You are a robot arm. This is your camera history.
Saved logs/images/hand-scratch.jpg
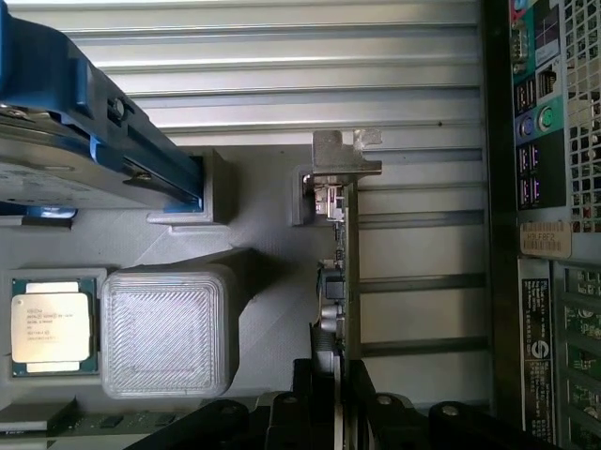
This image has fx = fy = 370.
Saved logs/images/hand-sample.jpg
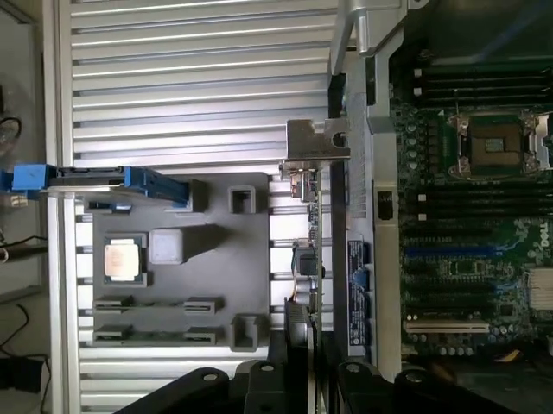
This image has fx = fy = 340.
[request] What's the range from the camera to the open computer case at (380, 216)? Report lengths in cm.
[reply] 23.2
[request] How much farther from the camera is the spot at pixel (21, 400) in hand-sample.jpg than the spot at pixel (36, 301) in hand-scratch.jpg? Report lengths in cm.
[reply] 109.8
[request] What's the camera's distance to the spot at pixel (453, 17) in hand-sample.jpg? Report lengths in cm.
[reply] 27.9
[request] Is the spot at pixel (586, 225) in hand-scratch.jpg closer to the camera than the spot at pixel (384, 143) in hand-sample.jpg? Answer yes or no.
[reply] Yes
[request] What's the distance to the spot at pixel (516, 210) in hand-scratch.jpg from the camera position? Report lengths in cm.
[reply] 21.1
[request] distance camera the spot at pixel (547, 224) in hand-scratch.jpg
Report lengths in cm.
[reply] 18.6
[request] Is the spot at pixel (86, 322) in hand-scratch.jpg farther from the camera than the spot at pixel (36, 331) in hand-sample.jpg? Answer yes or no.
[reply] No
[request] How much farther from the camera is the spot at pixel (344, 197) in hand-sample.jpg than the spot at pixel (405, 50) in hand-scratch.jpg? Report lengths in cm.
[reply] 15.3
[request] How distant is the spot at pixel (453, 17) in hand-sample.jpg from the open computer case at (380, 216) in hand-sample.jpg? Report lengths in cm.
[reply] 18.8
